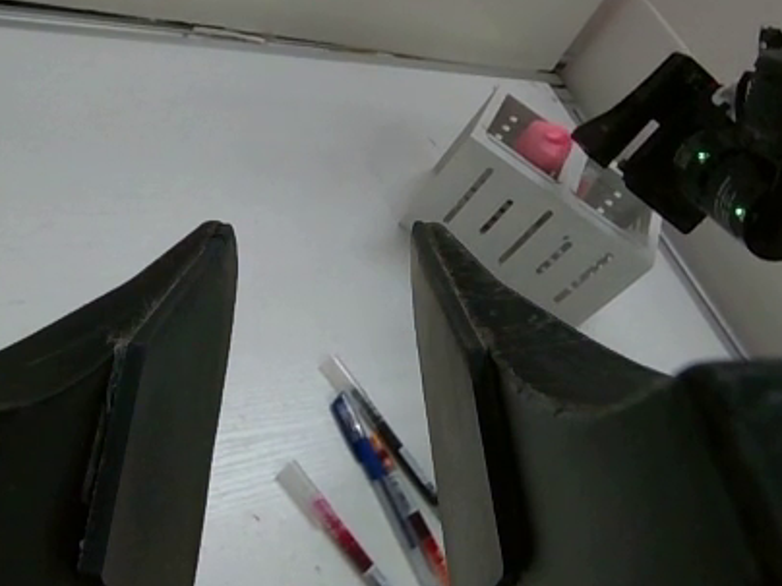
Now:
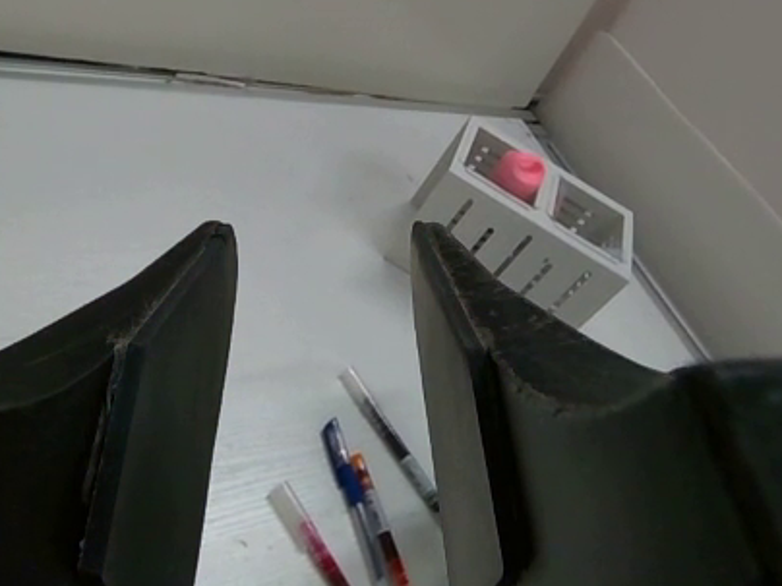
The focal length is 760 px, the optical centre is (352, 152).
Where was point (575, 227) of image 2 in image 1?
[602, 206]
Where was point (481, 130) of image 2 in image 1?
[508, 98]
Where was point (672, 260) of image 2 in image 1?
[695, 233]
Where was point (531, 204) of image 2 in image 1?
[554, 177]
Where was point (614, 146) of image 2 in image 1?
hidden
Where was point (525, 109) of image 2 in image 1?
[551, 72]
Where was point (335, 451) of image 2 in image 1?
[349, 426]
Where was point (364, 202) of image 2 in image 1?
[384, 166]
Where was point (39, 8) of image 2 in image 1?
out of view
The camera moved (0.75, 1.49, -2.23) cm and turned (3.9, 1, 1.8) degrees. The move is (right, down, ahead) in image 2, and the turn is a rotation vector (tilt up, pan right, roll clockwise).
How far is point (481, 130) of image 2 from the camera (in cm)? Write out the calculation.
In image 1: (508, 98)
Lens distortion: small
Corrected for the turn = (508, 98) rotated by (-3.9, -1, -1.8) degrees = (493, 145)
Parallax in y = 145 - 130 = 15 px
Pixels from centre = 145 - 152 = -7 px
Depth = (focal length * move down - pixels from centre * move ahead) / parallax = (760 * 1.49 - (-7) * (-2.23)) / 15 = (1132.4 - 15.61) / 15 = 1116.79 / 15 = 74.5 cm
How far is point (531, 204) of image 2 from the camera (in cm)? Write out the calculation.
In image 1: (554, 177)
Lens distortion: small
Corrected for the turn = (554, 177) rotated by (-3.9, -1, -1.8) degrees = (542, 223)
Parallax in y = 223 - 204 = 19 px
Pixels from centre = 223 - 152 = 71 px
Depth = (focal length * move down - pixels from centre * move ahead) / parallax = (760 * 1.49 - 71 * (-2.23)) / 19 = (1132.4 - (-158.33)) / 19 = 1290.73 / 19 = 67.9 cm
